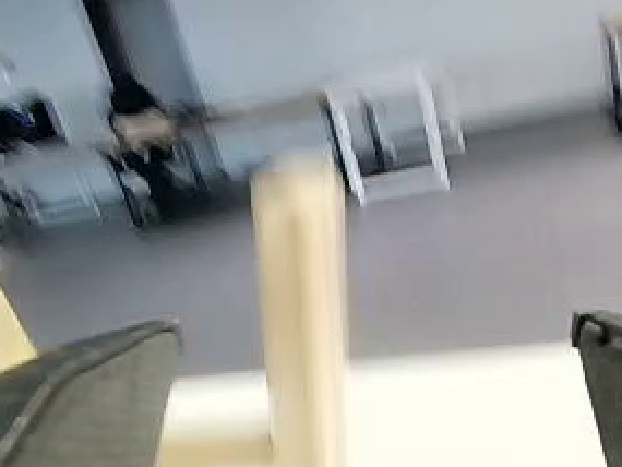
Depth of the spot at (79, 441) from the viewer? Answer: 75 mm.
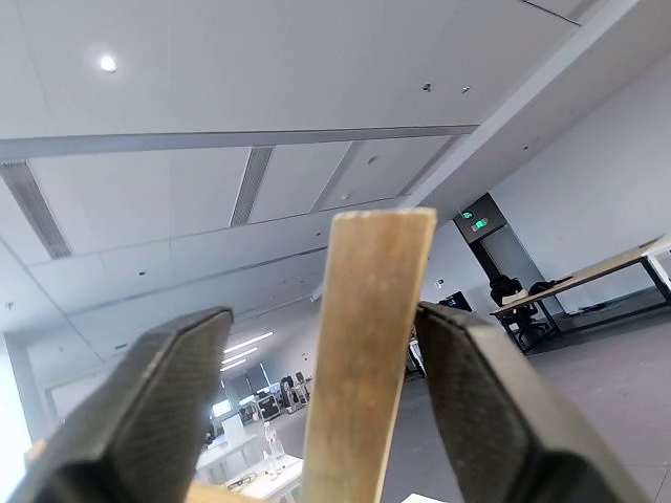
Depth of the spot at (137, 345) from the viewer? Answer: 70 mm.
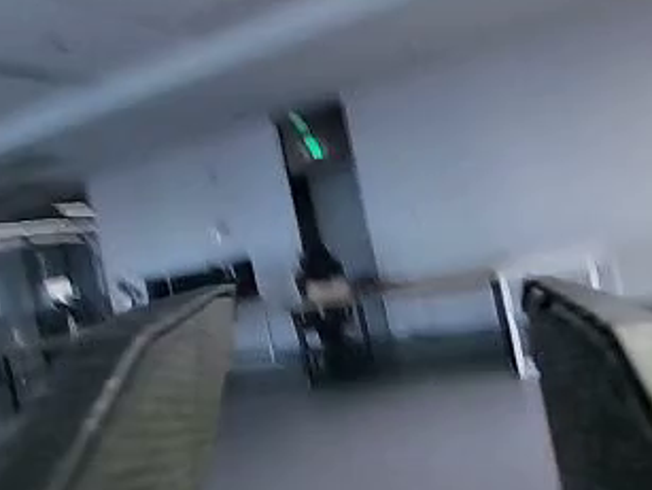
Depth of the spot at (194, 387) from the viewer? Answer: 84 mm.
